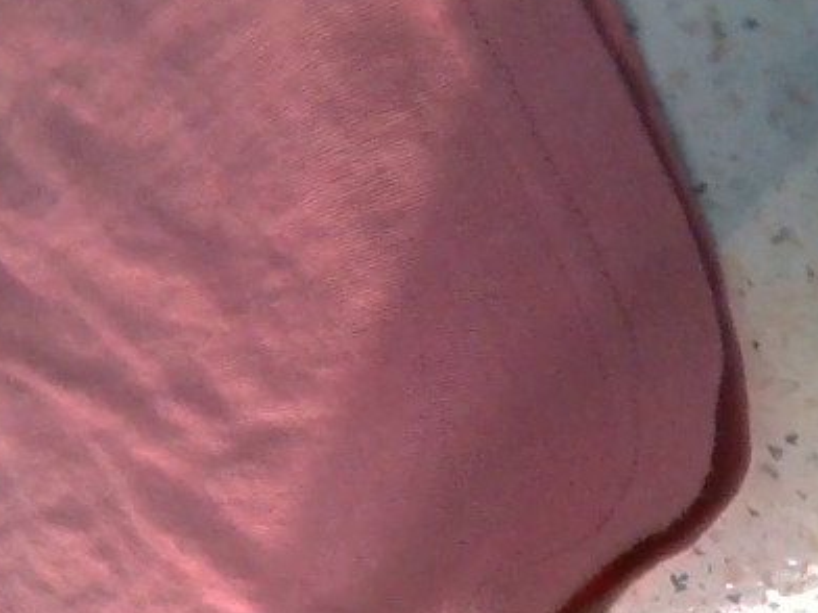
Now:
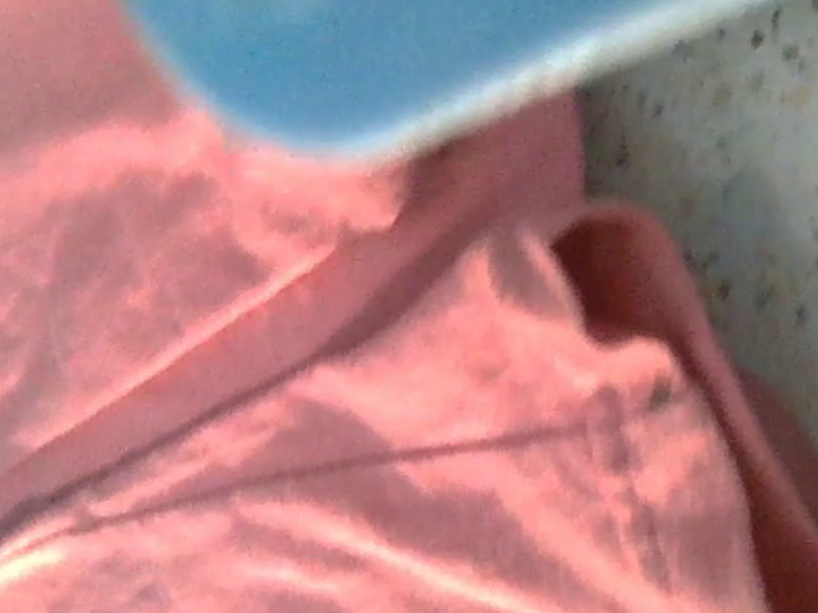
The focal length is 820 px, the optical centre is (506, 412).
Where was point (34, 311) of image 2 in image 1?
out of view
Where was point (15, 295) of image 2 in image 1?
out of view
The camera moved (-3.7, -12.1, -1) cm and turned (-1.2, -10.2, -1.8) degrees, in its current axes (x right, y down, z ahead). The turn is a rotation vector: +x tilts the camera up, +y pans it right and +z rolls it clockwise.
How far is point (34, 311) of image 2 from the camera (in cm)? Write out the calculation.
Same point in image 1: out of view, so can't triangulate
Depth: about 22.8 cm
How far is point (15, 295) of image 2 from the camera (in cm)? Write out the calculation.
Same point in image 1: out of view, so can't triangulate
Depth: about 23.1 cm
